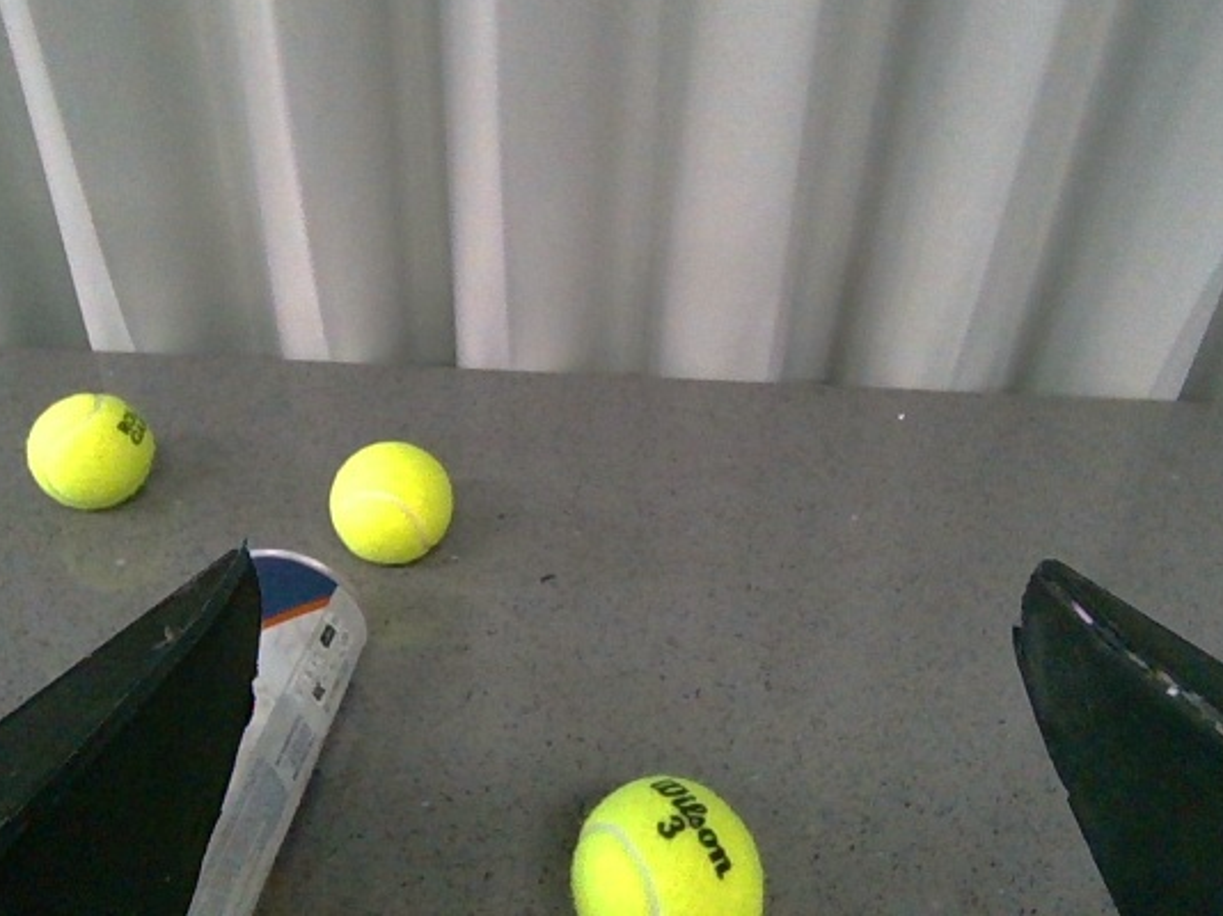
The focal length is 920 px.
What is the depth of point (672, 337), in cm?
71.5
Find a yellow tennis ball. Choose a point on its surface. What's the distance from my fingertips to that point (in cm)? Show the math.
Where the fingertips would meet: at (622, 582), depth ≈ 10.0 cm
Yellow tennis ball: at (665, 848), depth ≈ 29.8 cm
Forward = object depth - fingertip depth = 29.8 - 10.0 = 19.8 cm
Right of the fingertips ≈ 3.0 cm
Down from the fingertips ≈ 13.3 cm
Total distance = √(forward² + right² + down²) = √(19.8² + 3.0² + 13.3²) = 24.0 cm
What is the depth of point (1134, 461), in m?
0.618
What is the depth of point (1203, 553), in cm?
53.8
